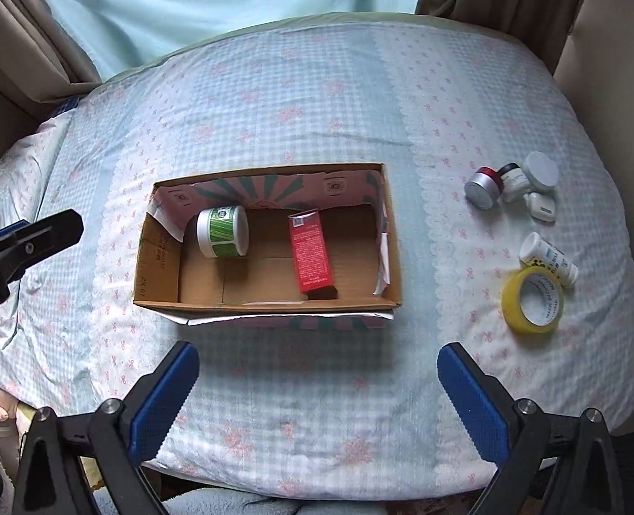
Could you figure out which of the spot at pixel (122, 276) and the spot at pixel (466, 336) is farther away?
spot at pixel (122, 276)

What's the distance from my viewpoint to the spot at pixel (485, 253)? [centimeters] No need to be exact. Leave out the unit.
36

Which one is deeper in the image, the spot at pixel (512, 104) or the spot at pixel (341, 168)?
spot at pixel (512, 104)

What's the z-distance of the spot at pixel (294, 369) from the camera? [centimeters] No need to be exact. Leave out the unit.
35

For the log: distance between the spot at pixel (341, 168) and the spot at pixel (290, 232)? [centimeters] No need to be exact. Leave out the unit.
11

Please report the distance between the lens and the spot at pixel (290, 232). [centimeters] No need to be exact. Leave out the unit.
36

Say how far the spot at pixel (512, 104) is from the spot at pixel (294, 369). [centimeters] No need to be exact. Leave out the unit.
64

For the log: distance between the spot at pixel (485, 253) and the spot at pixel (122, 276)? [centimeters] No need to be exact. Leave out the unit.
60

